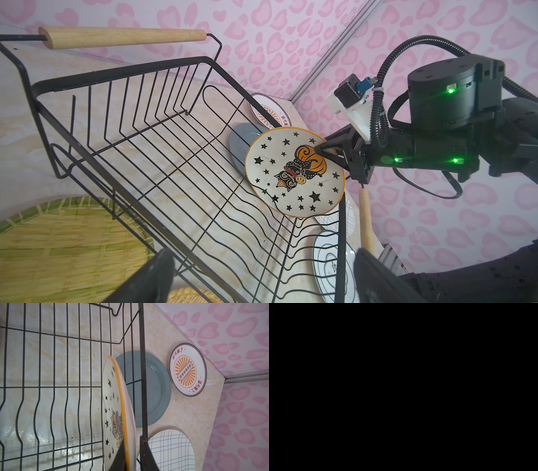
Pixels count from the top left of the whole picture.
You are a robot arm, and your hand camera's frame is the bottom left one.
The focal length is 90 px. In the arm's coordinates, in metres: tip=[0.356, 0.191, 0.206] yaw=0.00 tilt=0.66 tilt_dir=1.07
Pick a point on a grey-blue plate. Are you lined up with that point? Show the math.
Grey-blue plate: at (157, 390)
Where the gripper would land, going straight down: (120, 426)
Gap right in the picture ≈ 0.156 m
Gap up in the picture ≈ 0.064 m
Picture right, in the arm's axes = (cos(yaw), sin(yaw)) = (cos(0.00), sin(0.00)) = (1.000, 0.000)
Picture up, in the arm's axes = (-sin(yaw), cos(yaw)) = (0.000, 1.000)
Move = gap right × picture right + gap up × picture up = 0.156 × (1.000, 0.000) + 0.064 × (0.000, 1.000) = (0.156, 0.064) m
Target = tip + move = (0.356, 0.191) + (0.156, 0.064) = (0.512, 0.255) m
Length of the move = √(0.156² + 0.064²) = 0.169 m
Lined up (within 0.02 m)? 0.169 ≥ 0.02, so no
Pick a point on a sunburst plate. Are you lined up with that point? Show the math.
Sunburst plate: at (188, 370)
Where the gripper would land, going straight down: (120, 426)
Gap right in the picture ≈ 0.313 m
Gap up in the picture ≈ 0.147 m
Picture right, in the arm's axes = (cos(yaw), sin(yaw)) = (cos(0.00), sin(0.00)) = (1.000, 0.000)
Picture up, in the arm's axes = (-sin(yaw), cos(yaw)) = (0.000, 1.000)
Move = gap right × picture right + gap up × picture up = 0.313 × (1.000, 0.000) + 0.147 × (0.000, 1.000) = (0.313, 0.147) m
Target = tip + move = (0.356, 0.191) + (0.313, 0.147) = (0.669, 0.338) m
Length of the move = √(0.313² + 0.147²) = 0.346 m
Lined up (within 0.02 m)? 0.346 ≥ 0.02, so no
